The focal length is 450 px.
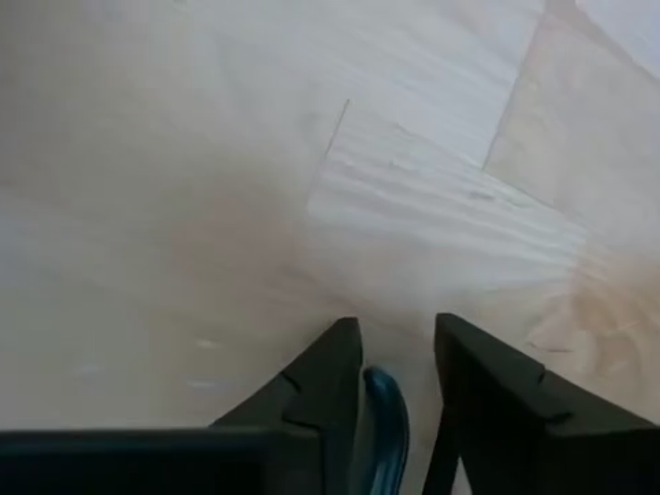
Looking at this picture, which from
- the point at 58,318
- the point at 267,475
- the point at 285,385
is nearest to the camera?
the point at 267,475

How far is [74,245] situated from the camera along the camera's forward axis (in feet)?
0.295

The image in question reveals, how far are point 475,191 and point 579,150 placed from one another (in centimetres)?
3.0

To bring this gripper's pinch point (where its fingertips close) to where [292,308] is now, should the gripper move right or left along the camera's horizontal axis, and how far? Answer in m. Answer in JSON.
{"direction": "left", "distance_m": 0.023}

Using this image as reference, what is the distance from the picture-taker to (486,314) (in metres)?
0.109

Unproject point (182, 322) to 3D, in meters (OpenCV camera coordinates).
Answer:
(-0.031, 0.016, 0.095)

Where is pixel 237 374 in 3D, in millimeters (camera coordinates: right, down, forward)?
(-20, 28, 98)

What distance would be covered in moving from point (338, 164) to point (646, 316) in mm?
95

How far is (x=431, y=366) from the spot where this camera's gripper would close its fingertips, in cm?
1.4

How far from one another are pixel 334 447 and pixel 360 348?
0.029m

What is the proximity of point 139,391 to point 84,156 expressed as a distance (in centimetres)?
4.9

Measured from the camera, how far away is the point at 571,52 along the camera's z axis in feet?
0.347

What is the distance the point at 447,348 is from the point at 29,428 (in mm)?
87

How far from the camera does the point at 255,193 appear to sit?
9.5 centimetres

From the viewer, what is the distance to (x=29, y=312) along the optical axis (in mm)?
89

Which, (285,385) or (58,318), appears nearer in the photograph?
(285,385)

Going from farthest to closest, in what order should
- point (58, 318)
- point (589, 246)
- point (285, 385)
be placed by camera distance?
point (589, 246) > point (58, 318) > point (285, 385)

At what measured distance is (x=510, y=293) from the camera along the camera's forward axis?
0.357 ft

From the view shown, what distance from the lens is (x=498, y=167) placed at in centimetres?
10.4

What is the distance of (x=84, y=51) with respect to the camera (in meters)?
0.088

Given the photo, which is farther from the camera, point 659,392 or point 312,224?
point 659,392

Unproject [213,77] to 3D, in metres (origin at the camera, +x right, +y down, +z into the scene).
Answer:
(-0.024, -0.035, 0.092)

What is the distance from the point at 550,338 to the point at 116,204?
0.108 m

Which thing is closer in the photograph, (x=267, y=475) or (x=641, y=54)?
(x=267, y=475)

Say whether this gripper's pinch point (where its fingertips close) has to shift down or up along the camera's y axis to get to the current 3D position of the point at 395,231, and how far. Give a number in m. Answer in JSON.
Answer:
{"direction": "up", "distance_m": 0.024}

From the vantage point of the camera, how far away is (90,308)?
0.091 metres

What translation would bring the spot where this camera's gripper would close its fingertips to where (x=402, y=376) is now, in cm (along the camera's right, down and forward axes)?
(0.3, 1.2, 0.1)
